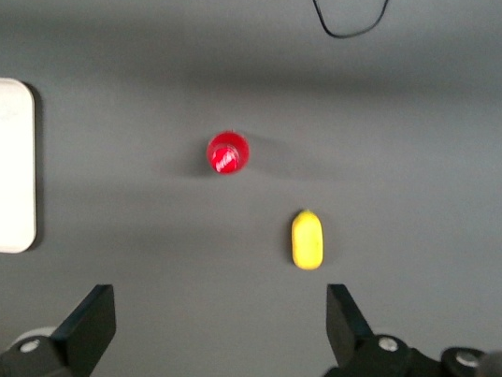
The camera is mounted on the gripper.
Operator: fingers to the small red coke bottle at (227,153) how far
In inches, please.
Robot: Looks like 8.5 inches.
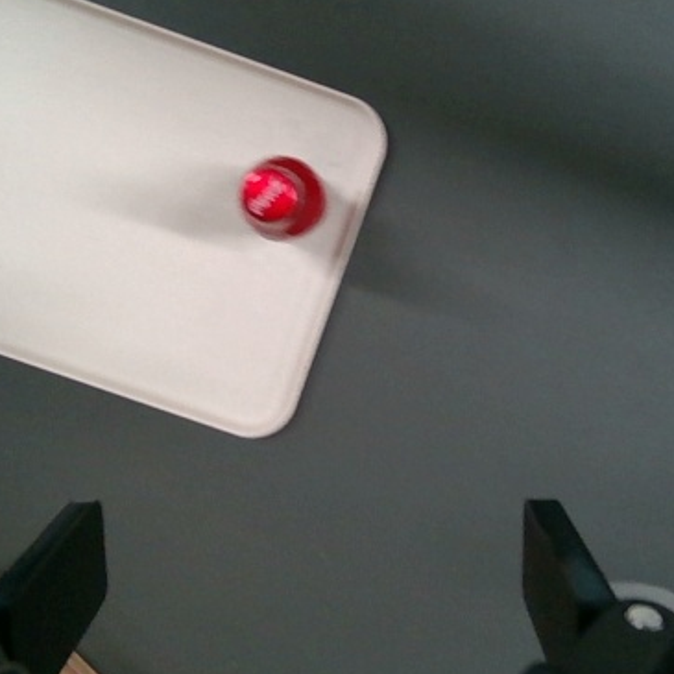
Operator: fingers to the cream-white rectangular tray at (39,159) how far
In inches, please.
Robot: Looks like 17.5 inches.
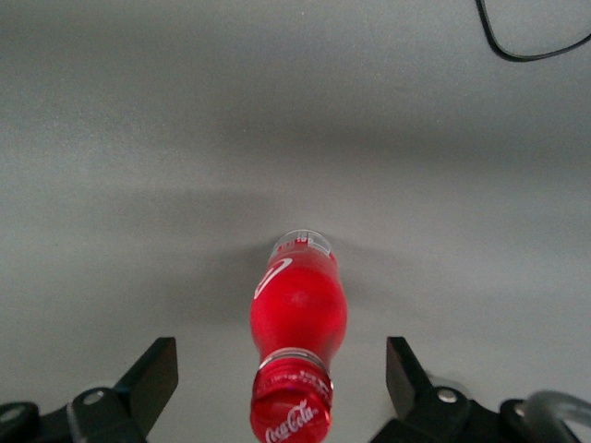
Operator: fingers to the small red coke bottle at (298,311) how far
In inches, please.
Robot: Looks like 0.7 inches.
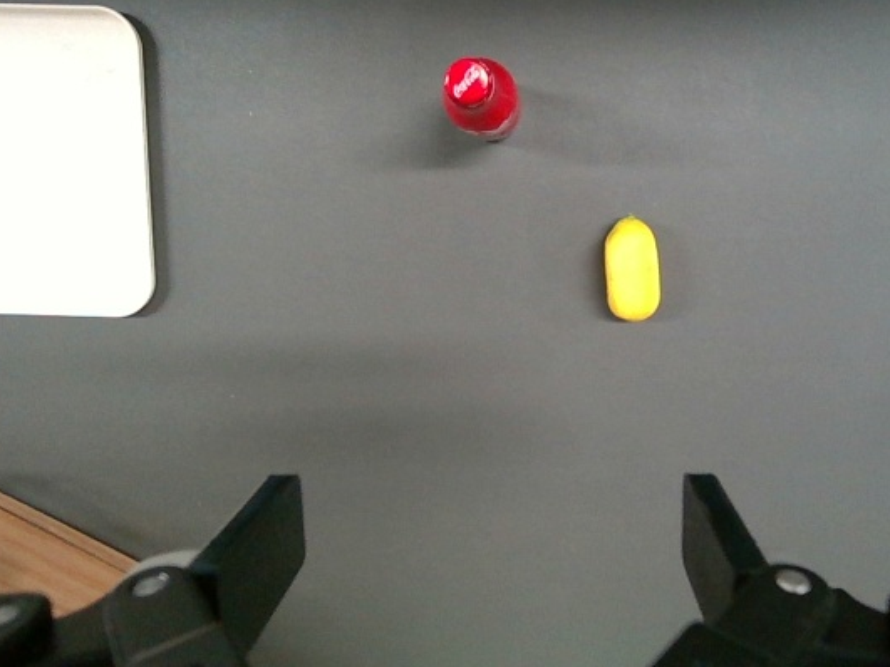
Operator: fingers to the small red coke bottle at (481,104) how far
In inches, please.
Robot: Looks like 10.6 inches.
